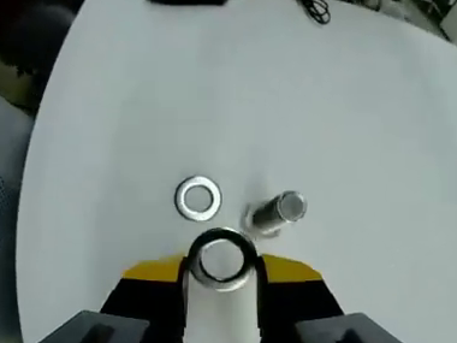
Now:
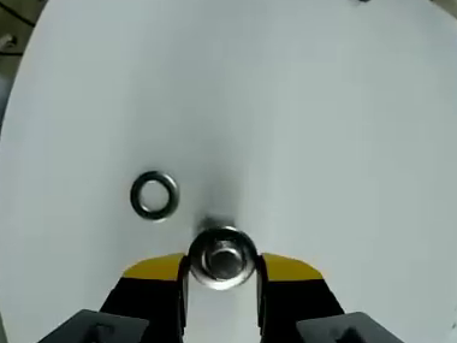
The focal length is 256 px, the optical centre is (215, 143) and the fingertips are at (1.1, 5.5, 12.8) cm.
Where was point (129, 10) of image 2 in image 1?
[140, 54]
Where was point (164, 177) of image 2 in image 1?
[204, 183]
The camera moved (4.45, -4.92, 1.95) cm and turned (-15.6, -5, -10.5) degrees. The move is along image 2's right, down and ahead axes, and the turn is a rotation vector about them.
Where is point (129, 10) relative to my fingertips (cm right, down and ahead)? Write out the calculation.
In image 1: (140, 54)
Lens distortion: too large to triangulate
Depth: about 20.3 cm
Right of the camera: about -7.9 cm
Down from the camera: about -12.3 cm
From the fingertips = (right, down, depth) - fingertips = (-7.9, -12.3, 20.3) - (1.1, 5.5, 12.8) = (-9.0, -17.8, 7.5) cm
Between the fingers? no
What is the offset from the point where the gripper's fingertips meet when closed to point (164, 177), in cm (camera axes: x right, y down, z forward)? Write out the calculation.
In image 1: (204, 183)
Lens distortion: small
Without the rotation = (204, 183) rotated by (15.6, 5, 10.5) degrees = (226, 113)
Parallax in y = 113 - 177 = -64 px
Pixels from centre = 113 - 143 = -30 px
Depth = (focal length * move down - pixels from centre * move ahead) / parallax = (256 * (-4.92) - (-30) * 1.95) / (-64) = (-1259.52 - (-58.5)) / (-64) = -1201.02 / (-64) = 18.8 cm
Right of the camera = (x - centre x) * depth / focal length = (164 - 215) * 18.8 / 256 = -3.7 cm
Down from the camera = (y - centre y) * depth / focal length = (177 - 143) * 18.8 / 256 = 2.5 cm
From the fingertips = (right, down, depth) - fingertips = (-3.7, 2.5, 18.8) - (1.1, 5.5, 12.8) = (-4.8, -3.0, 6.0) cm
Between the fingers? no
